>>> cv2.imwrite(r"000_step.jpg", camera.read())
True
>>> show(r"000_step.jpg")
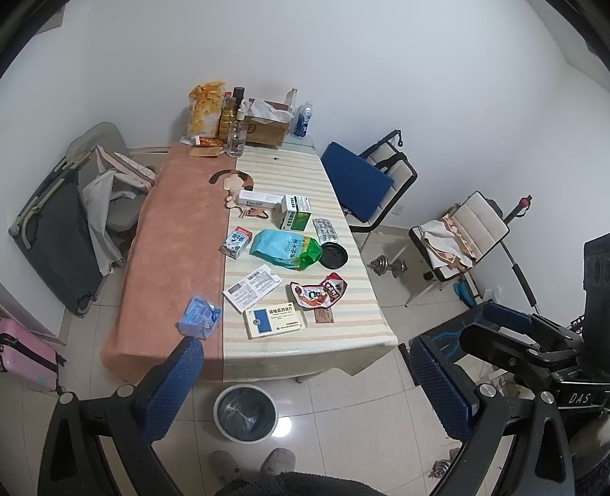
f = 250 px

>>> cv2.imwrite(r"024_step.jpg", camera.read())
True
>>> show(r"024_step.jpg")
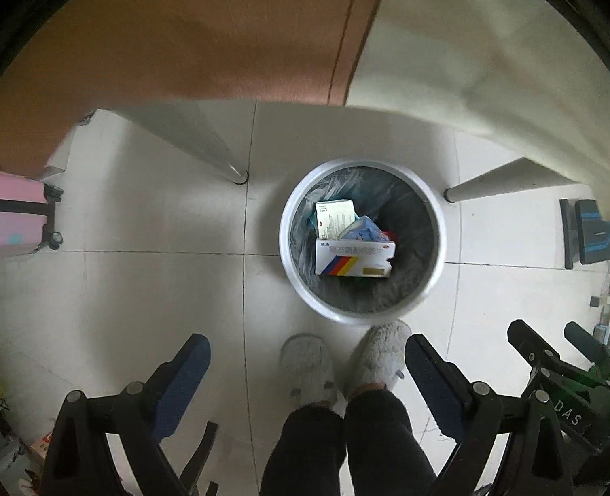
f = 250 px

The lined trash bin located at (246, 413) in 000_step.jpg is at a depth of 94 cm.
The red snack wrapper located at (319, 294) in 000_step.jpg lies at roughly 67 cm from the camera.
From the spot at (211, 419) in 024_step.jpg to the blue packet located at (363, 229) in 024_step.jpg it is 74 cm.
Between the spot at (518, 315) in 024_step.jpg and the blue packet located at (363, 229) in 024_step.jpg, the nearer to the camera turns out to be the blue packet located at (363, 229) in 024_step.jpg.
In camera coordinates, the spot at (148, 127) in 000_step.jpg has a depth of 111 cm.
